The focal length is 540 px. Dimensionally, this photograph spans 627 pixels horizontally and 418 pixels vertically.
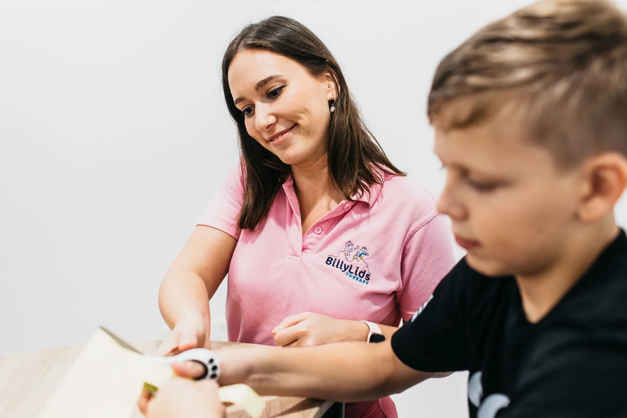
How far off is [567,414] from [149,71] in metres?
1.95

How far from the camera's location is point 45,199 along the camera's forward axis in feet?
6.94

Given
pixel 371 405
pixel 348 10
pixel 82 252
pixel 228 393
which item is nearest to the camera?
pixel 228 393

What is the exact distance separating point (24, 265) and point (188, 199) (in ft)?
2.26

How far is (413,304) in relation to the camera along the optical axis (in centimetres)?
119

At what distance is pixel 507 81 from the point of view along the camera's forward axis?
1.58 ft

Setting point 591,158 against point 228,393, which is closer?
point 591,158

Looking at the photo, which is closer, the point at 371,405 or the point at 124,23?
the point at 371,405

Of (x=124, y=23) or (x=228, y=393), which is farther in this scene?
(x=124, y=23)

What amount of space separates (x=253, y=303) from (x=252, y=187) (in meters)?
0.27

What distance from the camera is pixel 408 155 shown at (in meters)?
1.80

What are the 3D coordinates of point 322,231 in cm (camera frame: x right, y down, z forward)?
(2, 5, 122)

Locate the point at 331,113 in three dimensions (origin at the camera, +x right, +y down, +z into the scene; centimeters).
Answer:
(4, -22, 127)

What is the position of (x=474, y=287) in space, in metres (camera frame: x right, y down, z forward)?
(0.20, 0.10, 0.69)

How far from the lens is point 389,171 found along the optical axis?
4.14 ft

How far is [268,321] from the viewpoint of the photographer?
1.22 m

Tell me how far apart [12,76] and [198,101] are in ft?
2.23

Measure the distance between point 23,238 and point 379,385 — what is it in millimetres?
1817

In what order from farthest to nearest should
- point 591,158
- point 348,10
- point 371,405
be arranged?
point 348,10
point 371,405
point 591,158

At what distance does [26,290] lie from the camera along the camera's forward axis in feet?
7.14

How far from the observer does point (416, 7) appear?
169 cm

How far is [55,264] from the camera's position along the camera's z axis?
7.12 feet

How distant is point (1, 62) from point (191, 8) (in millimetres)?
725
